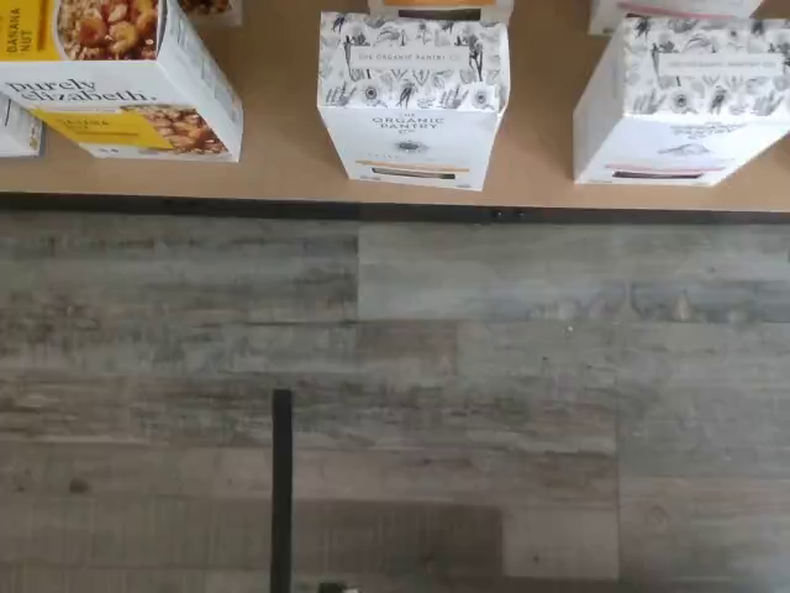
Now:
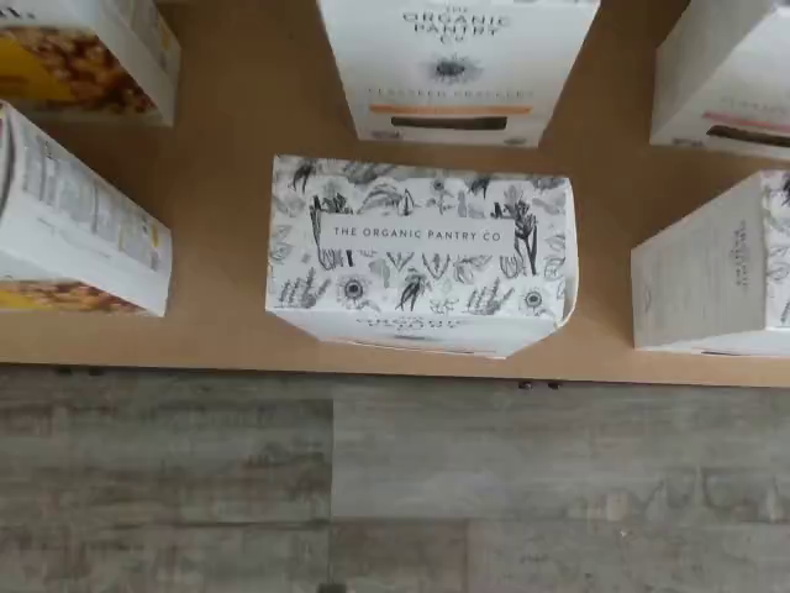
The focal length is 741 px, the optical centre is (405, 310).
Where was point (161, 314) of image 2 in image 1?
[236, 159]
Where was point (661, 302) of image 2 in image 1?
[585, 136]
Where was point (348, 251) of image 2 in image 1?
[367, 69]
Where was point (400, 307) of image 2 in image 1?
[399, 104]
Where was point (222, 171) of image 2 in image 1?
[278, 58]
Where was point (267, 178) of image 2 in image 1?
[310, 63]
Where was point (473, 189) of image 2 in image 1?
[444, 28]
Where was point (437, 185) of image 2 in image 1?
[422, 26]
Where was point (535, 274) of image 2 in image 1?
[481, 81]
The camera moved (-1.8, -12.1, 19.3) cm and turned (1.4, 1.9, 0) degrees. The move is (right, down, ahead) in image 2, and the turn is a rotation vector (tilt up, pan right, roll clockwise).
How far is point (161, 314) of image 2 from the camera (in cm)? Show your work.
Match in image 1: (236, 159)
Lens distortion: small
With the camera's turn undone = (236, 159) rotated by (-1.4, -1.9, 0) degrees = (211, 177)
Shift in y = 177 - 314 = -137 px
Pixels from centre = 177 - 310 = -133 px
Depth = (focal length · move down - pixels from centre · move ahead) / shift = (741 · (-12.1) - (-133) · 19.3) / (-137) = (-8966.1 - (-2566.9)) / (-137) = -6399.2 / (-137) = 46.7 cm
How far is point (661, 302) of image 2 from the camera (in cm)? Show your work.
Match in image 1: (585, 136)
Lens distortion: small
With the camera's turn undone = (585, 136) rotated by (-1.4, -1.9, 0) degrees = (558, 156)
Shift in y = 156 - 302 = -146 px
Pixels from centre = 156 - 310 = -154 px
Depth = (focal length · move down - pixels from centre · move ahead) / shift = (741 · (-12.1) - (-154) · 19.3) / (-146) = (-8966.1 - (-2972.2)) / (-146) = -5993.9 / (-146) = 41.1 cm
